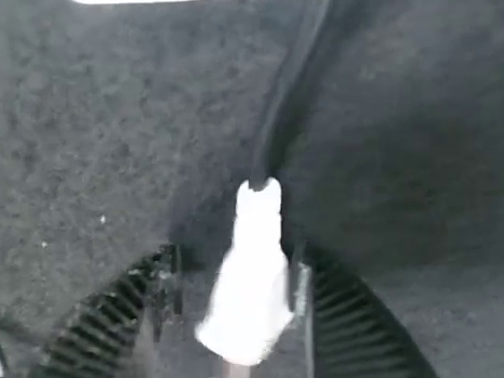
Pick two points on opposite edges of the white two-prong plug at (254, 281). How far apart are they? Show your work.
Actual size ≈ 1.8 cm
Edges: (218, 270), (290, 293)
Apparent size = sqrt((290 - 218)^2 + (293 - 270)^2) = 76 px
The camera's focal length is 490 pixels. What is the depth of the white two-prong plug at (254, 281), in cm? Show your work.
Distance = focal length * actual size / apparent size = 490 * 1.8 / 76 = 11.6 cm
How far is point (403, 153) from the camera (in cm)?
9.9
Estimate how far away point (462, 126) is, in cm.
9.5
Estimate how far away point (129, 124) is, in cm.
9.9
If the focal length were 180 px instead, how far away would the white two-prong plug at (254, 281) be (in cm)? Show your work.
Distance = focal length * actual size / apparent size = 180 * 1.8 / 76 = 4.3 cm
